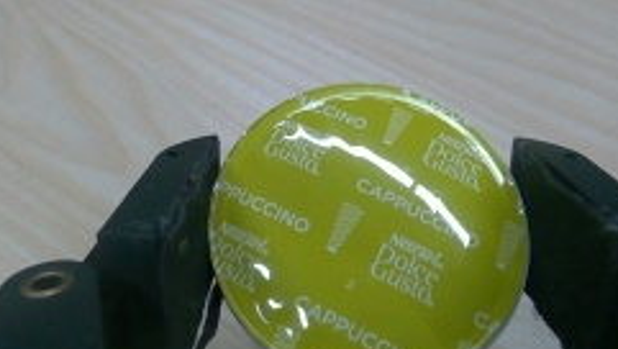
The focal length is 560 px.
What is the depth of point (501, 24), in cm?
20.8
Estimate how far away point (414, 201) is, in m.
0.079
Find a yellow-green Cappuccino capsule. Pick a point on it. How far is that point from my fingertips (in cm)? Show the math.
Where the fingertips would meet: at (361, 173), depth ≈ 11.2 cm
Yellow-green Cappuccino capsule: at (367, 219), depth ≈ 7.7 cm
Ahead = object depth - fingertip depth = 7.7 - 11.2 = -3.5 cm
Right of the fingertips ≈ -0.2 cm
Down from the fingertips ≈ 0.4 cm
Straight-line distance = sqrt(ahead^2 + right^2 + down^2) = sqrt((-3.5)^2 + (-0.2)^2 + 0.4^2) = 3.5 cm
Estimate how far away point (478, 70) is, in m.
0.195
